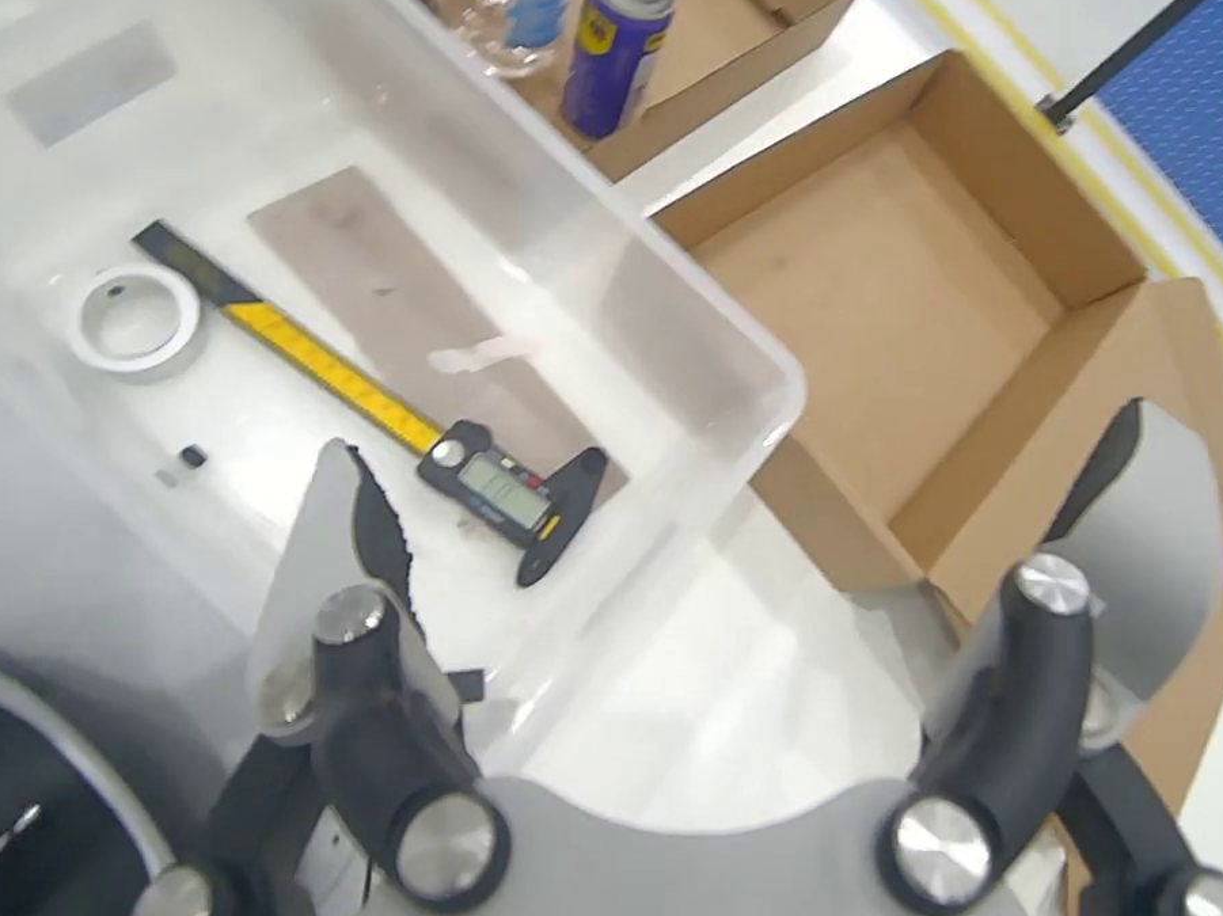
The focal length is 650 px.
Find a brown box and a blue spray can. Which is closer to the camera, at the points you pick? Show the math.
Brown box: at (971, 326), depth ≈ 45.7 cm
Blue spray can: at (627, 7), depth ≈ 30.6 cm
Compare the depths: 30.6 < 45.7
Closer: blue spray can
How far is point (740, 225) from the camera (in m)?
0.410
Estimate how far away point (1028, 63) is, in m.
2.169
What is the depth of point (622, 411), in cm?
34.2
